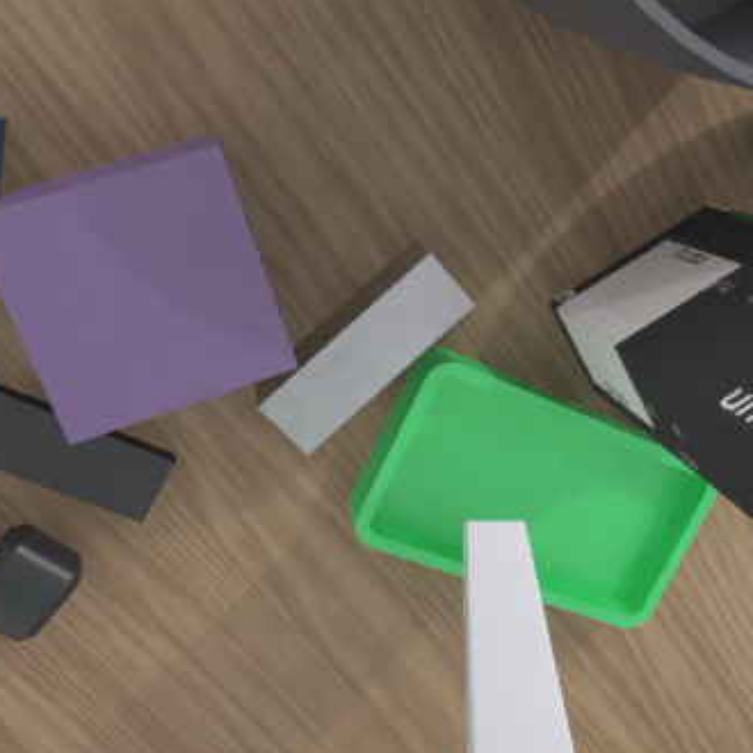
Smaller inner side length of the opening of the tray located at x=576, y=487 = 5 centimeters
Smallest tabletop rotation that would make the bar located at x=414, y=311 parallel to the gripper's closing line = 39 degrees
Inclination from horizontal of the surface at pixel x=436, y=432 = 0 degrees
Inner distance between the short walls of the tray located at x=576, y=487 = 10 centimeters
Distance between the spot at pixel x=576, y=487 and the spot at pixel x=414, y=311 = 9 centimeters
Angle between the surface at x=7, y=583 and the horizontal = 1 degree
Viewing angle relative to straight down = 21 degrees
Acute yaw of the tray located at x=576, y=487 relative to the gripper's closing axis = 27 degrees
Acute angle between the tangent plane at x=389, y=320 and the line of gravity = 90 degrees
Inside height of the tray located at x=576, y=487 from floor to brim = 1 centimeter
